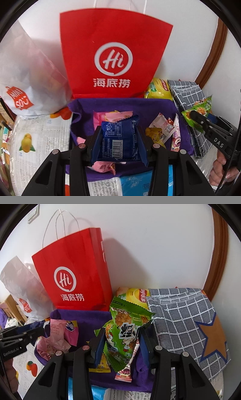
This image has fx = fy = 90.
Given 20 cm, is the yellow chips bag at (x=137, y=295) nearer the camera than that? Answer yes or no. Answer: no
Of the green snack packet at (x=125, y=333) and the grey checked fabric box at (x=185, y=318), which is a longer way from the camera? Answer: grey checked fabric box
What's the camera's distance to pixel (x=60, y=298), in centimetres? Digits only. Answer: 27.0
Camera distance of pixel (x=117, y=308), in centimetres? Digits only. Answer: 9.6
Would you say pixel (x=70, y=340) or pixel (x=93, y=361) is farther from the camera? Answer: pixel (x=70, y=340)
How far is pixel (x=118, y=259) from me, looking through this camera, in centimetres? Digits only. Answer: 29.2
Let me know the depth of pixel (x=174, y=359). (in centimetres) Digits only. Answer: 6.3
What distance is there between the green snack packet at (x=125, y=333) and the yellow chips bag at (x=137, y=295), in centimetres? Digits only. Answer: 23.0
